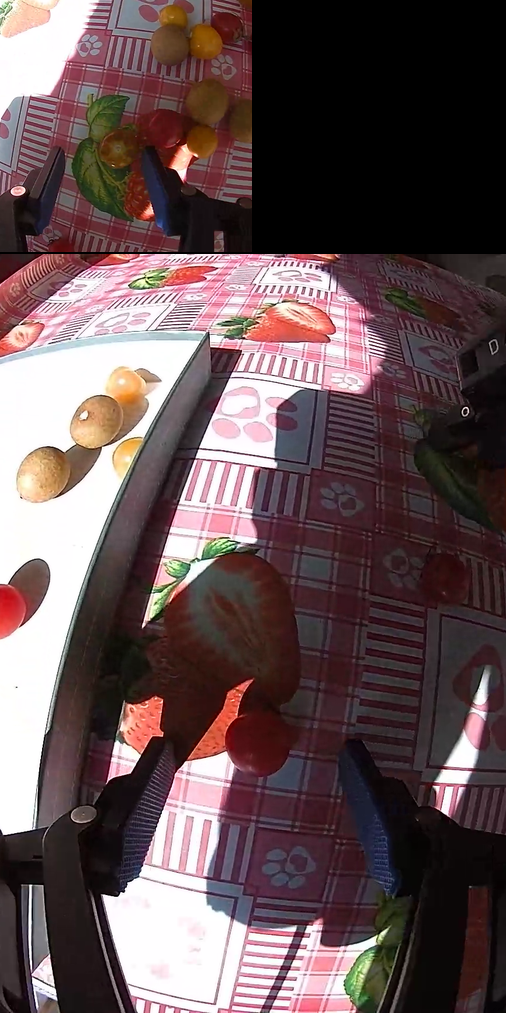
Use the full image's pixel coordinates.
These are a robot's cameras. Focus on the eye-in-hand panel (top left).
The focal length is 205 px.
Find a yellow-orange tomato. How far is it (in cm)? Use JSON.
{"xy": [119, 148], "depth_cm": 11.1}
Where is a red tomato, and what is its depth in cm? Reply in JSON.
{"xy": [165, 128], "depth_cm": 10.9}
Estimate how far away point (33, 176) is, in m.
0.087
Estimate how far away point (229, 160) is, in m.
0.111
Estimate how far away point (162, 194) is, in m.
0.075
